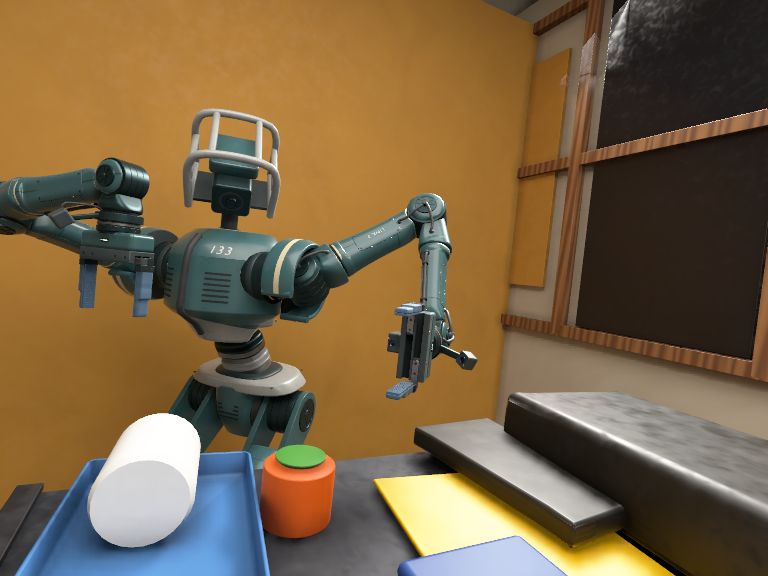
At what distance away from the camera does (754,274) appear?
1.280 m

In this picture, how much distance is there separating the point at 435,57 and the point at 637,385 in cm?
159.5

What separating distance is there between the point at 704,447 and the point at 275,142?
102.8 centimetres

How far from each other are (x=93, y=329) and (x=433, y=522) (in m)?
1.367

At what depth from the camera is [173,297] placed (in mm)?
936

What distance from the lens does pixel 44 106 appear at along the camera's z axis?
1355 millimetres

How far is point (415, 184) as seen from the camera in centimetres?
194.6

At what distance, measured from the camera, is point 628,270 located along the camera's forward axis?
1634 mm

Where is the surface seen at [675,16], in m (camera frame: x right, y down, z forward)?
(1.040, -0.969, 1.547)

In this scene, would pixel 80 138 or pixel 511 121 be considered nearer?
pixel 80 138

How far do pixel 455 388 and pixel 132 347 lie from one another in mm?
1404

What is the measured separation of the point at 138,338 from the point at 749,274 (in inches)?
77.66

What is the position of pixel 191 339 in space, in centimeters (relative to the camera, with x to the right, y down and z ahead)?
(-70.7, 18.9, 159.2)

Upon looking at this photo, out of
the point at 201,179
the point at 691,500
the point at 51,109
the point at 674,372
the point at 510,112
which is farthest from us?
the point at 510,112

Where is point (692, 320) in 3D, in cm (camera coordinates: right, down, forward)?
(101.2, 10.7, 142.2)

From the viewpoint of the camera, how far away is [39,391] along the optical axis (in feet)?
4.613

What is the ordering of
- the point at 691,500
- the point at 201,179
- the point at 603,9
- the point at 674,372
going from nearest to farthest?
the point at 691,500, the point at 201,179, the point at 674,372, the point at 603,9

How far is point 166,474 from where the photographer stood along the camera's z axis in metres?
0.494

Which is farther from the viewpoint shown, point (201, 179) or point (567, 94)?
point (567, 94)

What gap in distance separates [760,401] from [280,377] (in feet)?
4.517

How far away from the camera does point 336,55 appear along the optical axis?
1745mm

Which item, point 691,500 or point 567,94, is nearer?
point 691,500

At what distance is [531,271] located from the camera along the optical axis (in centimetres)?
208.3
